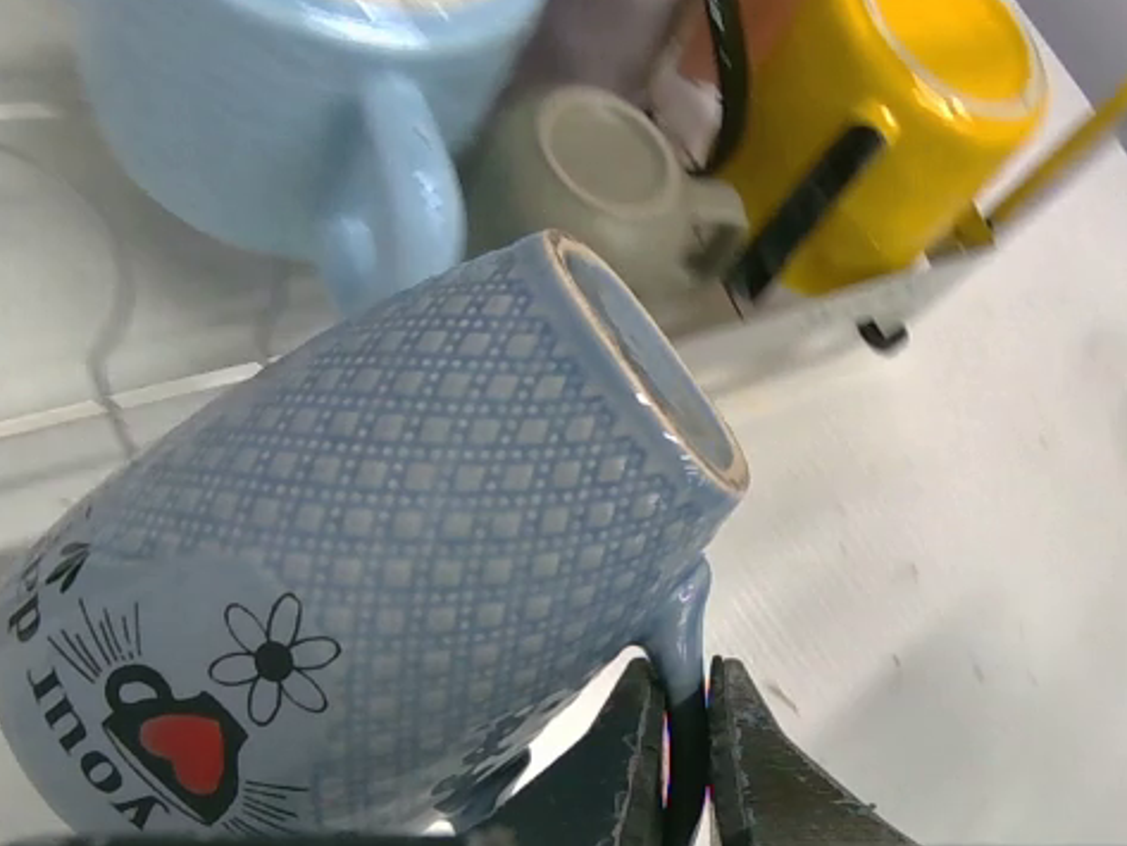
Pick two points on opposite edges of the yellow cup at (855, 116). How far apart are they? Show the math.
True span: about 7.8 cm
Opposite edges: (775, 48), (964, 209)
Apparent span = sqrt((964 - 775)^2 + (209 - 48)^2) = 248 px
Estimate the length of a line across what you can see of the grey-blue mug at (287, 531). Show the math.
True span: about 8.7 cm
Opposite edges: (59, 524), (707, 544)
Apparent span = sqrt((707 - 59)^2 + (544 - 524)^2) = 648 px
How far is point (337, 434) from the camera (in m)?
0.112
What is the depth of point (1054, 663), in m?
0.401
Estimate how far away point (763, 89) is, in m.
0.295
